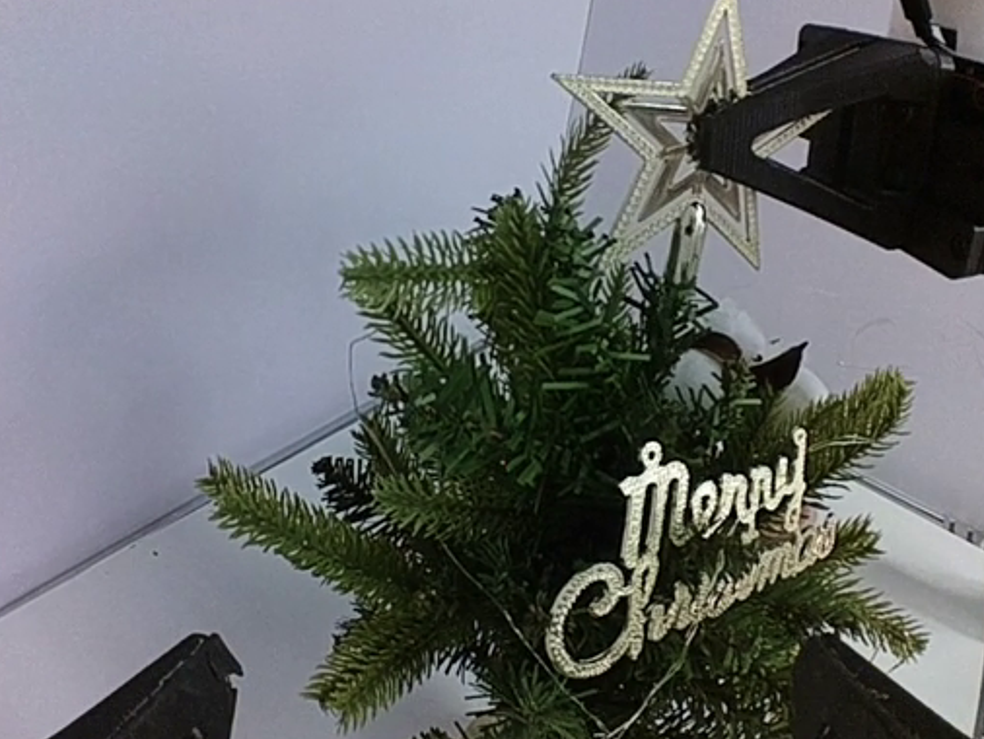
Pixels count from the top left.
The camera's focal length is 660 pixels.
Ignoring sideways offset, the gold star topper @ (671, 181) is ahead of the fingertips along the gripper's axis by 12.4 centimeters.
In the plane normal to the approach direction, the tool must move to align with the gold star topper @ (671, 181) by 4.4 centimeters right and 5.1 centimeters up.
